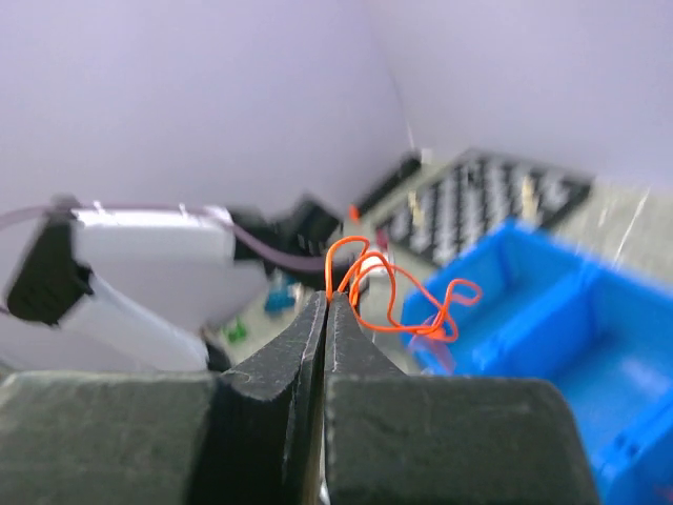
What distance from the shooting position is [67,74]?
2.214 feet

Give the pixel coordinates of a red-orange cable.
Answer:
(394, 305)

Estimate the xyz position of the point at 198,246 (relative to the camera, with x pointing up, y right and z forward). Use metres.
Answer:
(0.005, -0.185, 0.521)

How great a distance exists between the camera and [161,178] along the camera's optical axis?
2.612 feet

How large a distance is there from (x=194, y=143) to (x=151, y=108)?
9.5 cm

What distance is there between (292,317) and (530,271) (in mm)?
450

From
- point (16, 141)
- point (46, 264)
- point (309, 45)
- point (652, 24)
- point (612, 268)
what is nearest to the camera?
point (46, 264)

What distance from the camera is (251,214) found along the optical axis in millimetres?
571

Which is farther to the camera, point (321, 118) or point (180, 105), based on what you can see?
point (321, 118)

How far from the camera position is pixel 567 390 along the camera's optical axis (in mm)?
510

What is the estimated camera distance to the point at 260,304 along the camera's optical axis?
2.988 feet

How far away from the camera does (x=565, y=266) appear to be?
1.813 ft

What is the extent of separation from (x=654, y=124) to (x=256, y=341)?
0.786 m

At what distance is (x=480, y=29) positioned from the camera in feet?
2.516

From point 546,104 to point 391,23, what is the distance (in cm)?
39.5

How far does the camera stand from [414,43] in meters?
0.910

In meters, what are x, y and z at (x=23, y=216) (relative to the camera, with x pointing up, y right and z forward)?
(0.058, -0.543, 0.692)

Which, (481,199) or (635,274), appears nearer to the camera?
(635,274)
